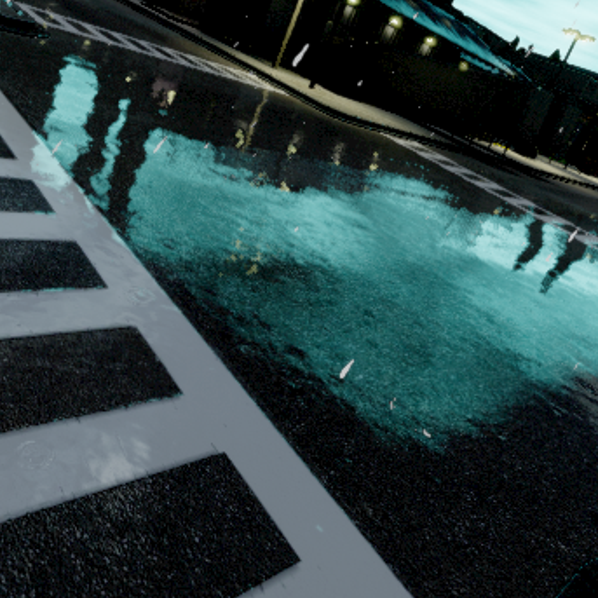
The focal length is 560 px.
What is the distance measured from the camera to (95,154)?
7764 millimetres

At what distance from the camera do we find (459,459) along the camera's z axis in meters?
4.96

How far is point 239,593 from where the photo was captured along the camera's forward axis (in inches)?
126

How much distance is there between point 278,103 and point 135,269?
1506cm

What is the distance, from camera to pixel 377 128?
76.5 feet

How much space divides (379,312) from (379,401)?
183 centimetres

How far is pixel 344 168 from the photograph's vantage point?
1355cm

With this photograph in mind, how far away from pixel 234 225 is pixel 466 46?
3666 centimetres

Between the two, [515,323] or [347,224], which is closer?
[515,323]

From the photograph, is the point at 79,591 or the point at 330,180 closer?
the point at 79,591

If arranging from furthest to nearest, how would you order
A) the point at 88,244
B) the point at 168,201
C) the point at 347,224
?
the point at 347,224, the point at 168,201, the point at 88,244

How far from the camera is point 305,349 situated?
5.49 m

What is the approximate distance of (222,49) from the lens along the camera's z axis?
1024 inches

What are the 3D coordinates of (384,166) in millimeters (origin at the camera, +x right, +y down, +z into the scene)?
(2533, -3958, 15978)

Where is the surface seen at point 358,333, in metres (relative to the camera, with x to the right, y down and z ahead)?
(0.65, 0.33, 6.19)

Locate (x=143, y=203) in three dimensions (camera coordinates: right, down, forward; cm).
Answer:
(-195, -124, 696)

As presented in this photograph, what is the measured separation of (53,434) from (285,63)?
3562cm

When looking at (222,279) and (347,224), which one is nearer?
(222,279)

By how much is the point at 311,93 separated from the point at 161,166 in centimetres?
1731

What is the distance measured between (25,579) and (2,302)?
7.22 feet

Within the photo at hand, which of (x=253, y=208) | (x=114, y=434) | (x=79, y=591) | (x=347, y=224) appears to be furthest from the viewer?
(x=347, y=224)

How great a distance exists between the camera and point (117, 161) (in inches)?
310

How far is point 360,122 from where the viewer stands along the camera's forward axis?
883 inches
